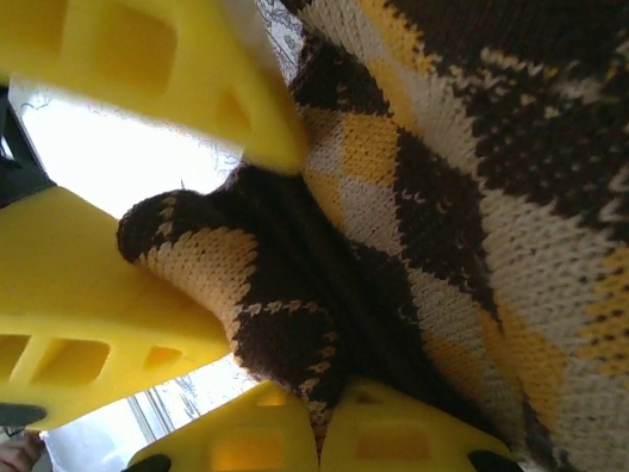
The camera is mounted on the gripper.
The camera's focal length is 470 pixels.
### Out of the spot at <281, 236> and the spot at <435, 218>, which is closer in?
The spot at <435, 218>.

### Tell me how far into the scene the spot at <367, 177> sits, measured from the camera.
Approximately 7.4 cm.

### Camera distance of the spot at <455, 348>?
Approximately 7.3 cm.

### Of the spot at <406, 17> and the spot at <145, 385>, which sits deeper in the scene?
The spot at <145, 385>.

